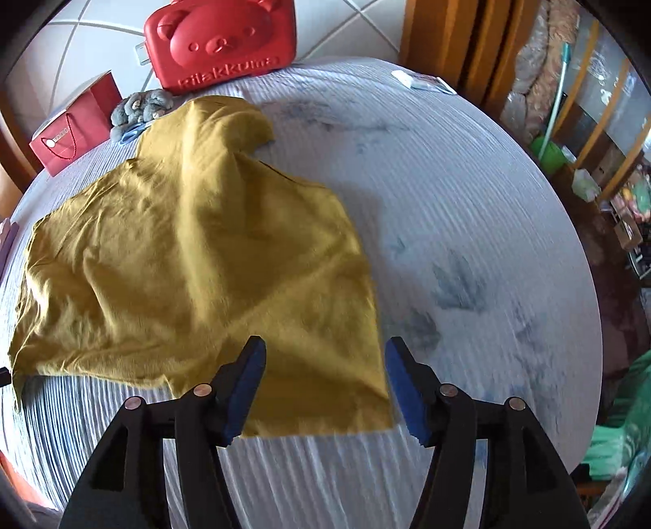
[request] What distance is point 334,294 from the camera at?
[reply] ~17.1 cm
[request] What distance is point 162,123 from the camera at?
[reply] ~23.4 cm
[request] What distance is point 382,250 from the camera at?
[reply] ~19.8 cm
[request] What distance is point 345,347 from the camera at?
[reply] ~15.5 cm
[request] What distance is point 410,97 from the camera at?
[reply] ~33.6 cm
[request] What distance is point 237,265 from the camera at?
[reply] ~17.8 cm
